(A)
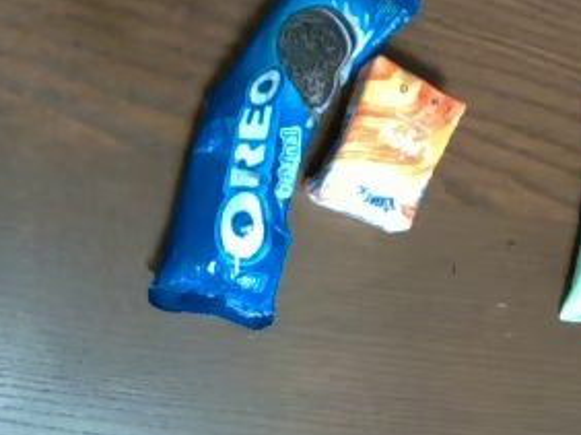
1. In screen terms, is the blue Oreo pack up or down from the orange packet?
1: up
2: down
1: up
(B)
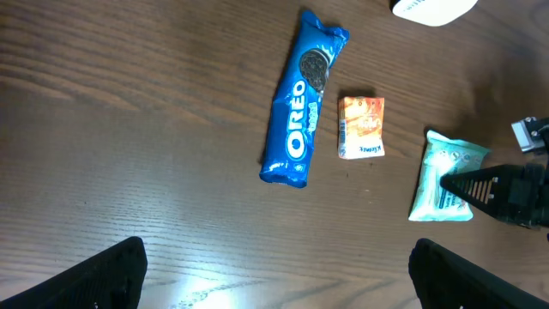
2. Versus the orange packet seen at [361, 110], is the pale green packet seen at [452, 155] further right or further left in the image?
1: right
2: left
1: right
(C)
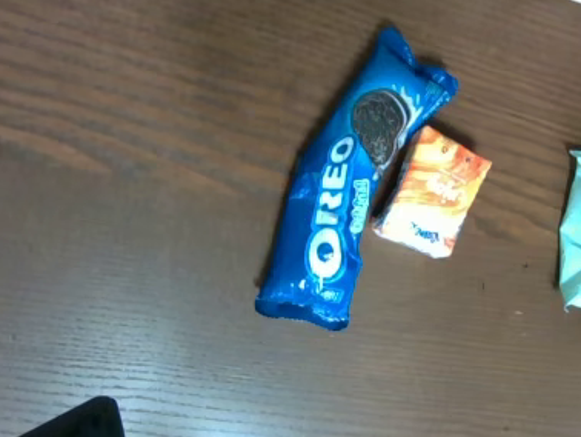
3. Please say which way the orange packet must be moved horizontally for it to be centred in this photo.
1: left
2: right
1: left
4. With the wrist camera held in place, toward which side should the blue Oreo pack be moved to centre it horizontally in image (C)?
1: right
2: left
2: left
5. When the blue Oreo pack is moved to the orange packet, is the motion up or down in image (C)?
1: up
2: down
2: down
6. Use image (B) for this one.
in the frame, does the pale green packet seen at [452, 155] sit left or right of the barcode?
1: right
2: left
1: right
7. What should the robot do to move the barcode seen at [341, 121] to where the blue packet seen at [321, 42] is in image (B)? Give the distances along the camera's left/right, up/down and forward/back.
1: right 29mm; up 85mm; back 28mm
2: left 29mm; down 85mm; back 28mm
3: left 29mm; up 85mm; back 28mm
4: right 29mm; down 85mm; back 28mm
3: left 29mm; up 85mm; back 28mm
